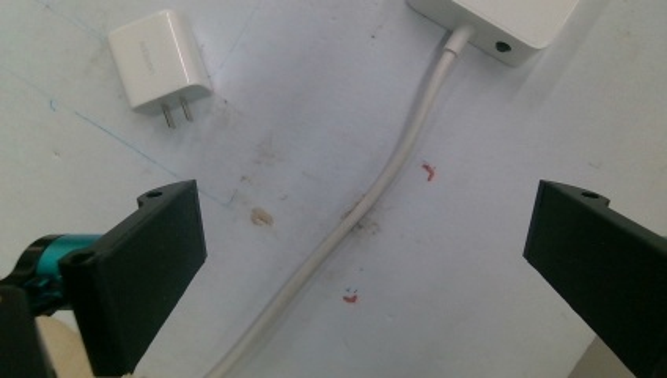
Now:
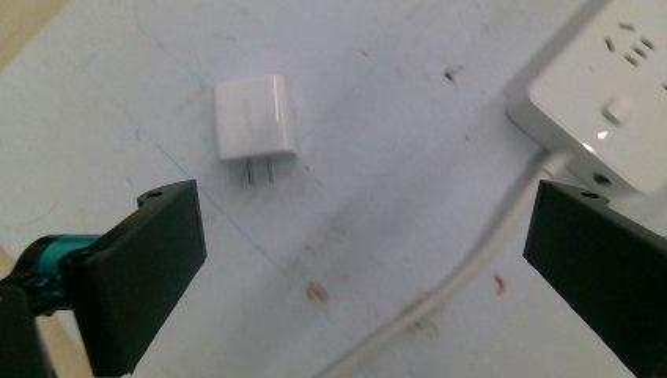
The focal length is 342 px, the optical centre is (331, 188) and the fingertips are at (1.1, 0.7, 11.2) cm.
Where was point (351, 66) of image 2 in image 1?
out of view
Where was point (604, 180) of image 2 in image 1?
[505, 46]
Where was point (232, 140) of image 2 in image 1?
[138, 87]
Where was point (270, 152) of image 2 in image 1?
[177, 89]
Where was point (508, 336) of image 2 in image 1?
[444, 216]
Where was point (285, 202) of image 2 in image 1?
[212, 139]
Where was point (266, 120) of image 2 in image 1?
[167, 58]
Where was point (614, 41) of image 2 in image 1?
out of view
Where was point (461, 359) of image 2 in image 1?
[405, 247]
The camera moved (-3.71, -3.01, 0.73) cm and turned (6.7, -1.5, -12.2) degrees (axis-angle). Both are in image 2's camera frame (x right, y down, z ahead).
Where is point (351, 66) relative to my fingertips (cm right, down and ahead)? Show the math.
In image 1: out of view, so can't triangulate
Depth by eye ≈ 22.9 cm
Right of the camera = (x - centre x) · depth / focal length = (351 - 331) · 22.9 / 342 = 1.3 cm
Down from the camera = (y - centre y) · depth / focal length = (66 - 188) · 22.9 / 342 = -8.2 cm
Offset = (right, down, depth) - fingertips = (1.3, -8.2, 22.9) - (1.1, 0.7, 11.2) = (0.2, -8.9, 11.7) cm
Would closing now pinch that exact spot? no
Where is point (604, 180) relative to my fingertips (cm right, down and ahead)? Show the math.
In image 1: (505, 46)
Lens distortion: small
With the camera's turn undone = (505, 46) rotated by (-6.7, 1.5, 12.2) degrees = (532, 128)
Parallax in x = 532 - 604 = -72 px
Pixels from centre = 532 - 331 = 201 px
Depth = (focal length · move right - pixels from centre · move ahead) / parallax = (342 · (-3.71) - 201 · 0.73) / (-72) = (-1268.82 - 146.73) / (-72) = -1415.55 / (-72) = 19.7 cm
Right of the camera ≈ 15.9 cm
Down from the camera ≈ -0.5 cm
Offset = (right, down, depth) - fingertips = (15.9, -0.5, 19.7) - (1.1, 0.7, 11.2) = (14.8, -1.2, 8.5) cm
Would closing now pinch that exact spot? no
